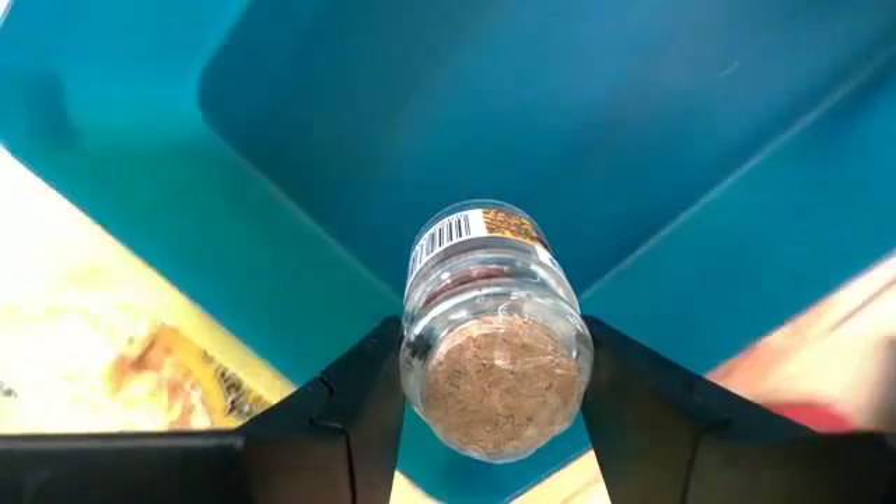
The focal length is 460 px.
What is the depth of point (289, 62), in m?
0.166
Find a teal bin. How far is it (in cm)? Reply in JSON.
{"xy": [259, 130], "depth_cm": 17.6}
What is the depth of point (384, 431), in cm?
7.8
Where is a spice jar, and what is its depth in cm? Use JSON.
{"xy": [496, 345], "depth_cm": 8.0}
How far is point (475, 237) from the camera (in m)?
0.104
